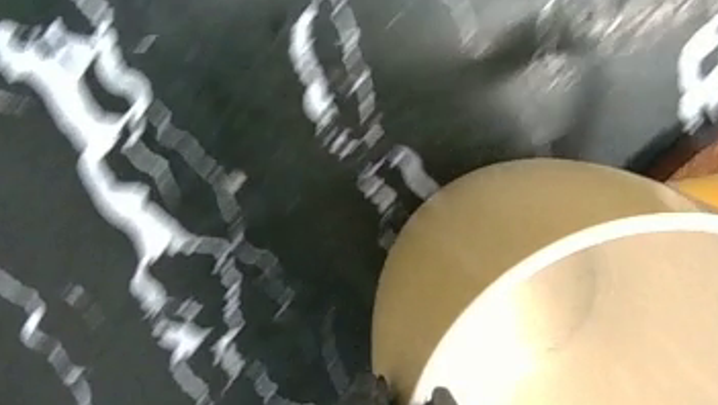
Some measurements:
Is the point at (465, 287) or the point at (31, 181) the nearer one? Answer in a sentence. It's the point at (465, 287).
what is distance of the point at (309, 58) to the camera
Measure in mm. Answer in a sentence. That's 214 mm.
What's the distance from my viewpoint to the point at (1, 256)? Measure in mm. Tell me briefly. 216 mm.
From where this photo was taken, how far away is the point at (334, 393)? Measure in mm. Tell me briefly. Approximately 245 mm.
